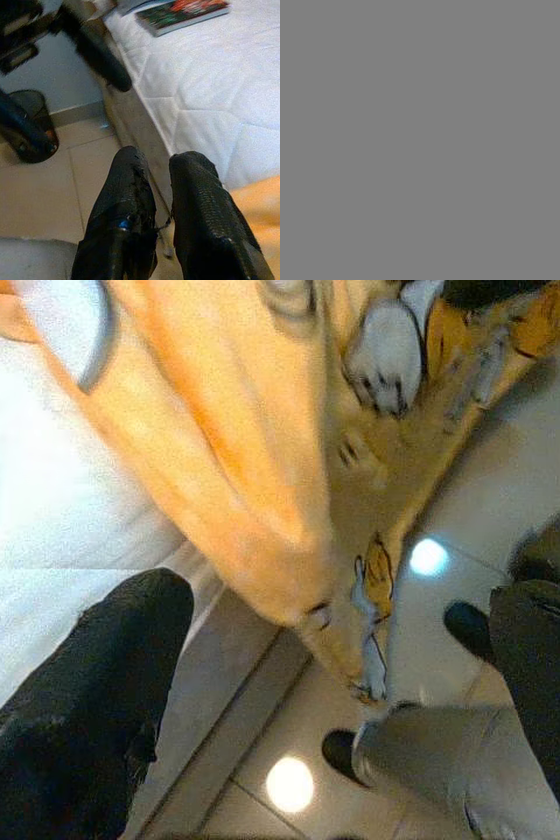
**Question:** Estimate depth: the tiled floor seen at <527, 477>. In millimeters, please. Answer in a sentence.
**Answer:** Its depth is about 858 mm.

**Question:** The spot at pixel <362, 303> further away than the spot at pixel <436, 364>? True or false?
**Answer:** false

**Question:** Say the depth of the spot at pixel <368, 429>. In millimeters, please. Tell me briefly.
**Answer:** 443 mm.

